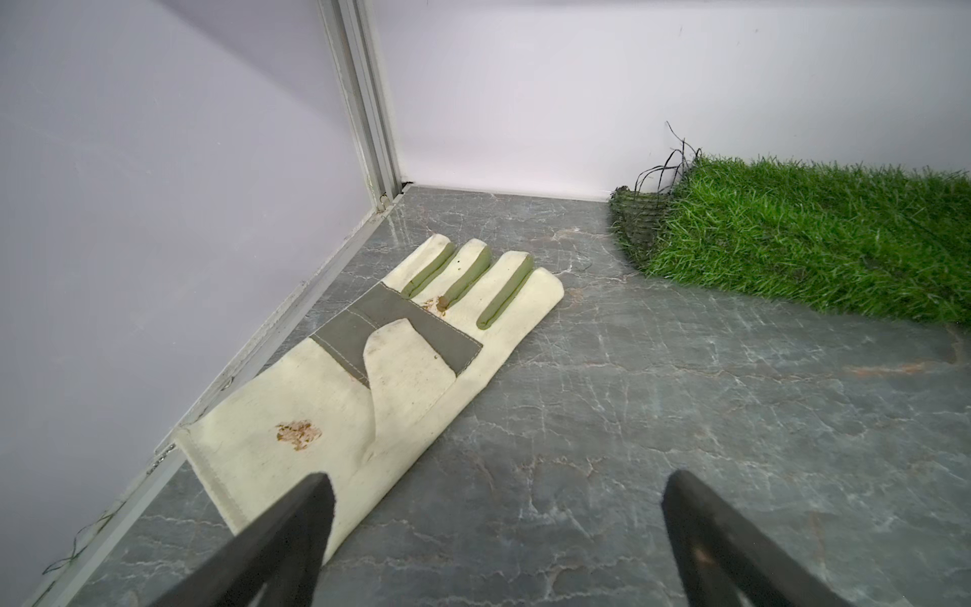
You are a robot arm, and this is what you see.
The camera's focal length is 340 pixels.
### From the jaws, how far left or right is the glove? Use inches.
left: 3.3

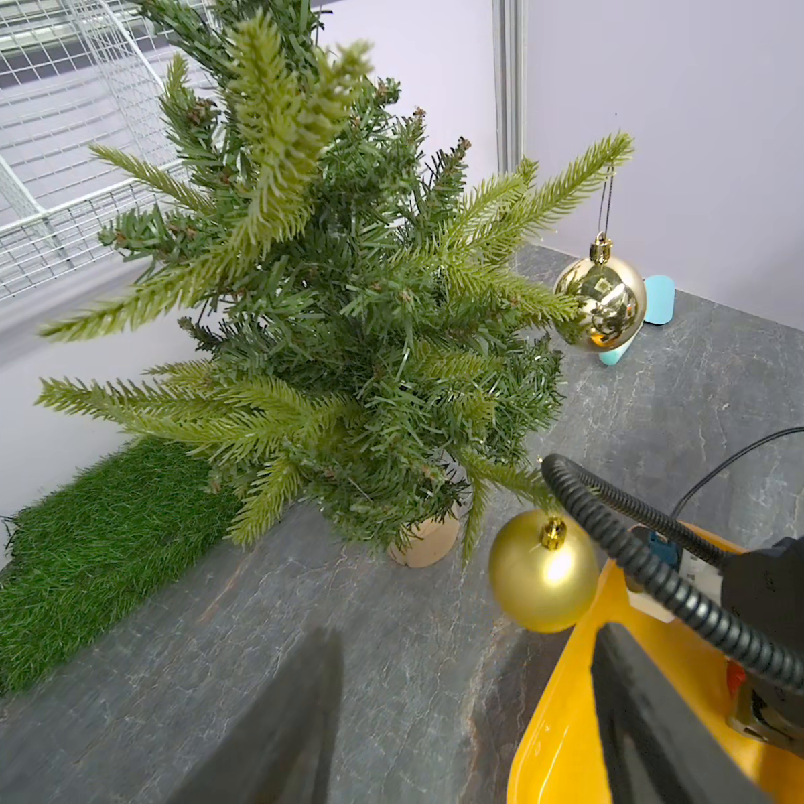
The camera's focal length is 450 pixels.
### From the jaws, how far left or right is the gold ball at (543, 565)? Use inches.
right: 1.7

